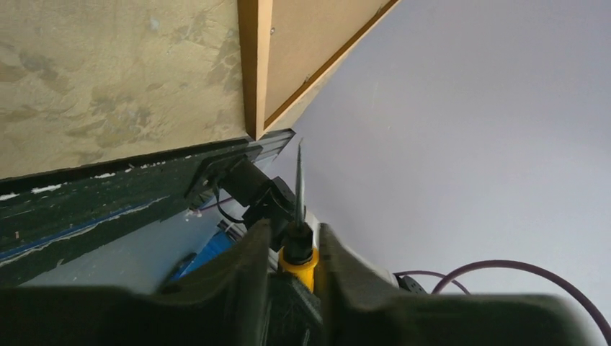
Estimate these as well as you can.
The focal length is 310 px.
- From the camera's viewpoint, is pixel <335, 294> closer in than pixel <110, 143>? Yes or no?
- yes
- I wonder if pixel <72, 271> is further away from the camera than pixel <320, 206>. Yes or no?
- no
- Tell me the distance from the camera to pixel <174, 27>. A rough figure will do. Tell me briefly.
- 18 centimetres.
